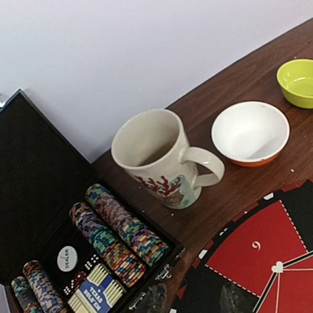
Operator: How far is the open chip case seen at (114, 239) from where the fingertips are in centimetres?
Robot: 28.2 cm
